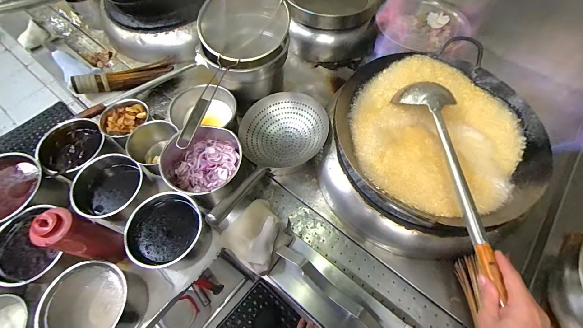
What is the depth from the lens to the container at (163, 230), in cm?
62.2
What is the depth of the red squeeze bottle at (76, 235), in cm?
55.0
